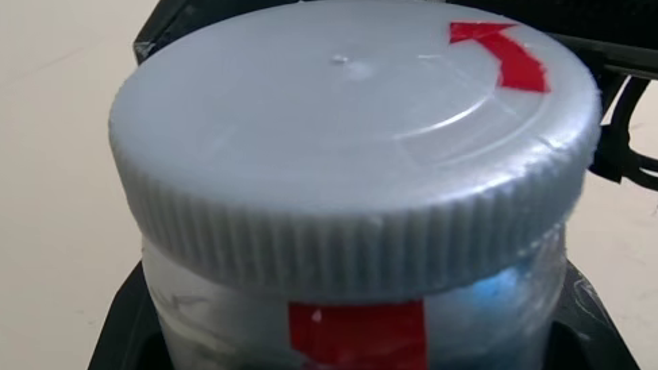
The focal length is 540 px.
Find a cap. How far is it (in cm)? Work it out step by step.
Pixel: (373, 149)
Edge pixels: (114, 149), (592, 149)
Apparent size = 592 − 114 = 478 px
Actual size ≈ 5.5 cm
Depth = focal length × actual size ÷ apparent size = 540 × 5.5 ÷ 478 = 6.2 cm
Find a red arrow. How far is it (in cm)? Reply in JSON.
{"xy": [523, 72], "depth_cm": 6.9}
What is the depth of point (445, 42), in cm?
7.7
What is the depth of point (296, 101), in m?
0.066
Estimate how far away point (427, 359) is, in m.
0.061
